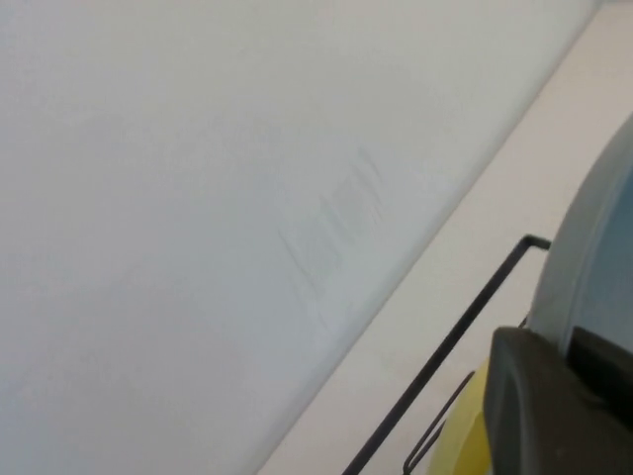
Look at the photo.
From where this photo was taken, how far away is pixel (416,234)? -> 66.2 cm
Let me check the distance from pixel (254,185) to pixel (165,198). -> 8.3 cm
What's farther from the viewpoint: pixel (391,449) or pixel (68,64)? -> pixel (391,449)
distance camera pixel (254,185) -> 52.8 cm
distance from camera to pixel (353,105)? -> 57.6 cm
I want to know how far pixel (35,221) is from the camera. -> 42.8 cm
